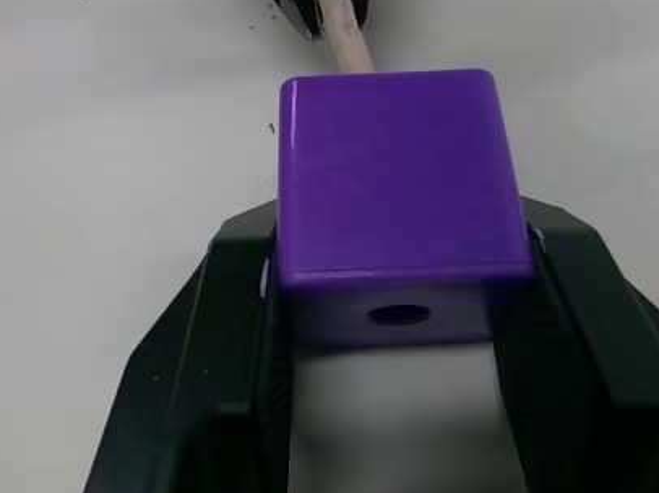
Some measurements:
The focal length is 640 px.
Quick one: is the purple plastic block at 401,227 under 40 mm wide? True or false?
True

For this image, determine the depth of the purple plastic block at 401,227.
71 mm

